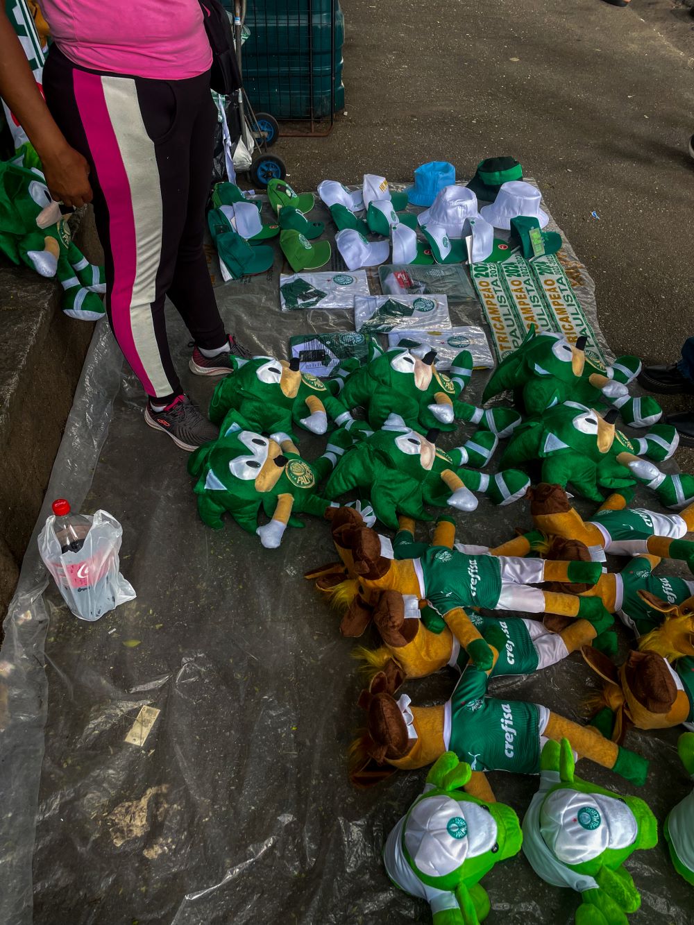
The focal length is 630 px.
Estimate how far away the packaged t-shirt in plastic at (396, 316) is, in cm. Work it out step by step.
Edges: (353, 314), (449, 311)
True size: about 37.6 cm
Size in the image = sqrt((449 - 353)^2 + (314 - 311)^2) = 96 px
Distance from the camera = focal length * true size / size in the image = 630 * 37.6 / 96 = 246.8 cm
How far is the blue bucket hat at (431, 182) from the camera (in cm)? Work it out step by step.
Edges: (409, 203), (452, 164)
True size: about 27.9 cm
Size in the image = sqrt((452 - 409)^2 + (203 - 164)^2) = 58 px
Distance from the camera = focal length * true size / size in the image = 630 * 27.9 / 58 = 303.1 cm
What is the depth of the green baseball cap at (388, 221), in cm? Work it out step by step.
Edges: (366, 218), (416, 218)
True size: about 22.6 cm
Size in the image = 416 - 366 = 50 px
Distance from the camera = focal length * true size / size in the image = 630 * 22.6 / 50 = 284.8 cm
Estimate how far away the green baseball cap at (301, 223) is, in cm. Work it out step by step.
Edges: (278, 216), (323, 231)
True size: about 21.1 cm
Size in the image = sqrt((323 - 278)^2 + (231 - 216)^2) = 47 px
Distance from the camera = focal length * true size / size in the image = 630 * 21.1 / 47 = 282.8 cm
